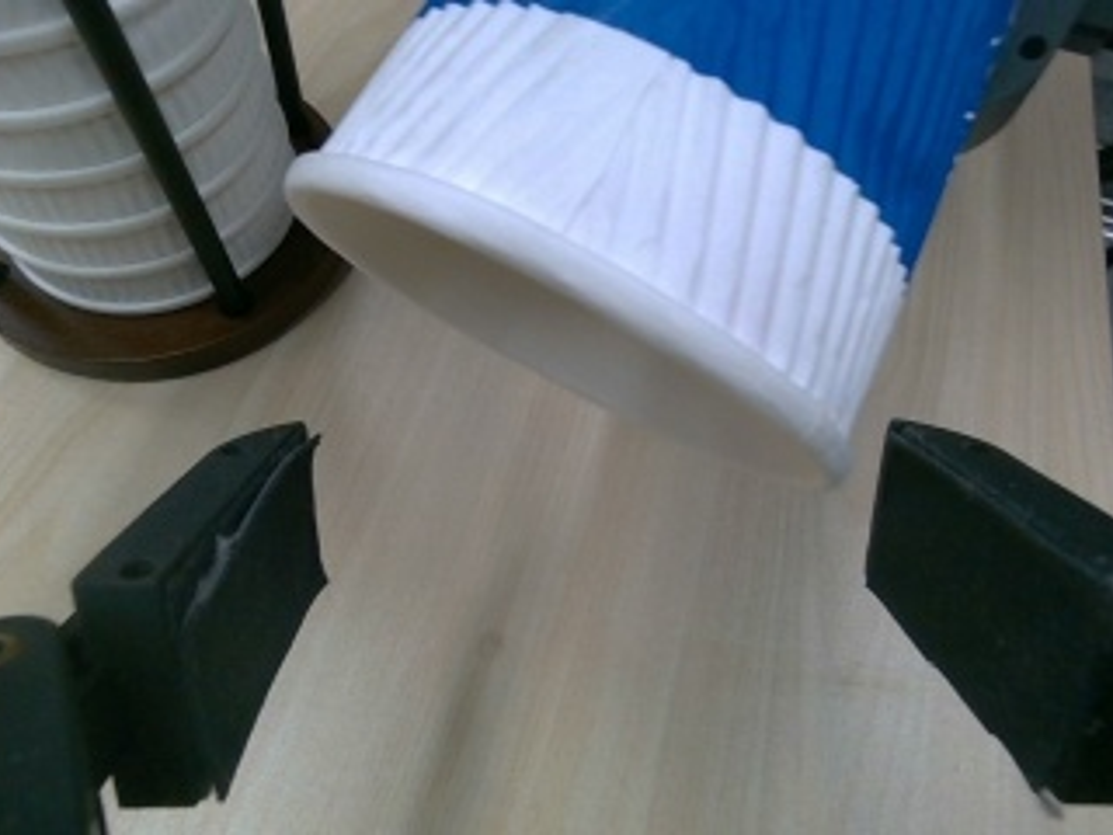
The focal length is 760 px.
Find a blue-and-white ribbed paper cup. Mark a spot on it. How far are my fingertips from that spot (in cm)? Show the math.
Where the fingertips would meet: pixel (586, 468), depth ≈ 11.4 cm
Blue-and-white ribbed paper cup: pixel (631, 179), depth ≈ 6.4 cm
Forward = object depth − fingertip depth = 6.4 − 11.4 = -5.0 cm
Right of the fingertips ≈ 0.0 cm
Down from the fingertips ≈ -2.8 cm
Total distance = √(forward² + right² + down²) = √((-5.0)² + 0.0² + (-2.8)²) = 5.7 cm
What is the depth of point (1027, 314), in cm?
23.0
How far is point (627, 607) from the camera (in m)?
0.179
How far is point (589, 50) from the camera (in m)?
0.067
